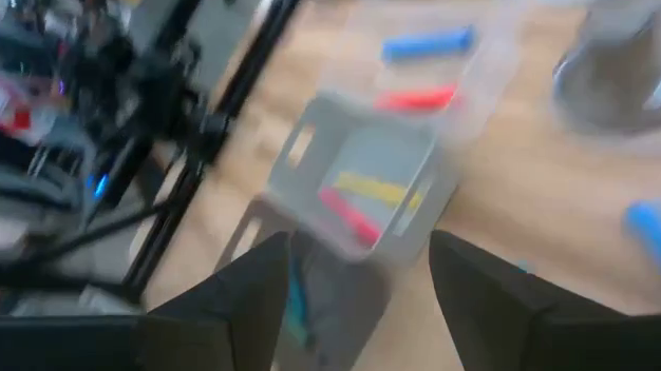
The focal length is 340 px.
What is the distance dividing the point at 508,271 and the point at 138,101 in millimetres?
564

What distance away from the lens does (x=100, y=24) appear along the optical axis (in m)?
0.494

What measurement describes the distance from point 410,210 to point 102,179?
1.007 meters

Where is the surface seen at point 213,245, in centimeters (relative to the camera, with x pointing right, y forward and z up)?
(-20.6, 60.1, -10.5)

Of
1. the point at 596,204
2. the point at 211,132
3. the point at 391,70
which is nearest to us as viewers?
the point at 596,204

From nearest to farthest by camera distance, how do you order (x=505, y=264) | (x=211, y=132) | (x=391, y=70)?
(x=505, y=264) < (x=391, y=70) < (x=211, y=132)

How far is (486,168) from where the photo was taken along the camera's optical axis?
1.083 feet

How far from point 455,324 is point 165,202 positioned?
0.747m

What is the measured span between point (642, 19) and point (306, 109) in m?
0.306

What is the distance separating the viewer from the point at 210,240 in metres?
0.613

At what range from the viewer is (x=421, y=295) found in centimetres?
32.8

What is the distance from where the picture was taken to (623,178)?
0.258m

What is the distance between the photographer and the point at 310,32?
2.093 feet

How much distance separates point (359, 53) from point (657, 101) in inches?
14.39

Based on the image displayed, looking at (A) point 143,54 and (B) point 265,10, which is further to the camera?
(B) point 265,10

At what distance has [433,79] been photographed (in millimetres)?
412

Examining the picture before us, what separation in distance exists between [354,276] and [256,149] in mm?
332

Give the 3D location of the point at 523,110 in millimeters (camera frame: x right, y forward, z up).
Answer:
(189, 332, 74)

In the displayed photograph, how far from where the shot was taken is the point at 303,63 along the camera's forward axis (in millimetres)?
617

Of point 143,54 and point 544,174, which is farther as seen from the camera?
point 143,54

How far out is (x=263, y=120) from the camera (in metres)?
0.640

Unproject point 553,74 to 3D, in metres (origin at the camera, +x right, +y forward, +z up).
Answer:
(0.215, 0.324, 0.107)

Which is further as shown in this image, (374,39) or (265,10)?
(265,10)
